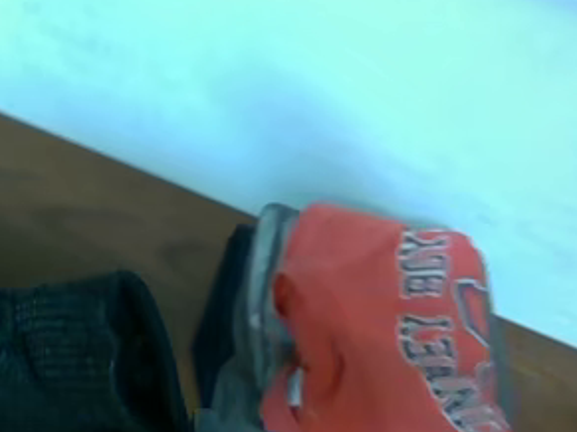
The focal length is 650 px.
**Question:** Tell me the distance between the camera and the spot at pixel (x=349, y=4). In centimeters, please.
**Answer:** 53.1 cm

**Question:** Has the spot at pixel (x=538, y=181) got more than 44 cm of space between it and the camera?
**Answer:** Yes

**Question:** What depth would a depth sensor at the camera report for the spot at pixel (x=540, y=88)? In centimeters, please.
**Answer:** 56.0 cm

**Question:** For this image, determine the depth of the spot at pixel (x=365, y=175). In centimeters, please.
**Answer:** 66.5 cm

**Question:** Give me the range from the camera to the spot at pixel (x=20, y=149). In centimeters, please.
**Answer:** 68.5 cm

